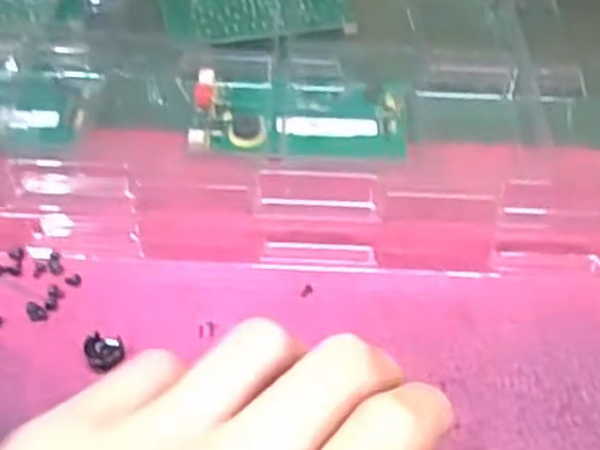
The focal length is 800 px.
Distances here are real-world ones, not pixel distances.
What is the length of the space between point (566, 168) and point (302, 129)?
131 mm

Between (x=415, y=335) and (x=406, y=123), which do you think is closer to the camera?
(x=415, y=335)

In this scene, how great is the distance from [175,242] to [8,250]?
0.228 ft

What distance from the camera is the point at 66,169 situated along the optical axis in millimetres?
358

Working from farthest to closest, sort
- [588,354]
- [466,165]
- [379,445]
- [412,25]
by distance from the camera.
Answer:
1. [412,25]
2. [466,165]
3. [588,354]
4. [379,445]

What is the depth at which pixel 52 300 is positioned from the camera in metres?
0.33

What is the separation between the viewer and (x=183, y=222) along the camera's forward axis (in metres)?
0.35

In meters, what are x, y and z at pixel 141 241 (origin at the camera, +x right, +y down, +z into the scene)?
(-0.068, 0.007, 0.345)

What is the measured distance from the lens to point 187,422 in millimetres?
174

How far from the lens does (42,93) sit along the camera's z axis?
387 millimetres

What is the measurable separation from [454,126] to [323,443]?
0.827 feet

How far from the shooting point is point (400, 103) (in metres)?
0.41

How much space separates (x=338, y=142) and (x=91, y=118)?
0.398ft

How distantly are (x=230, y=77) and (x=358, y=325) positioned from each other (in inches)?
6.07

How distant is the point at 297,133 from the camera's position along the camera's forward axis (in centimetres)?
38.3

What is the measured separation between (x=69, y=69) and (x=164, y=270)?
0.12 meters

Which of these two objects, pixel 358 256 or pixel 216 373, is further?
pixel 358 256

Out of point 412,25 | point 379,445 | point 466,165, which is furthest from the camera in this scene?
point 412,25

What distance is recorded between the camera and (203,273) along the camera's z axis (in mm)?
339

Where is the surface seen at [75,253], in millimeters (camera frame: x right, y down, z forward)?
(-95, 12, 342)

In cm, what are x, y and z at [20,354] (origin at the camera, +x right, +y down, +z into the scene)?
(-10.8, 5.0, 31.6)

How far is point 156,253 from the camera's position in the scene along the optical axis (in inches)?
13.50

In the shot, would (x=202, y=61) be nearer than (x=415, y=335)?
No
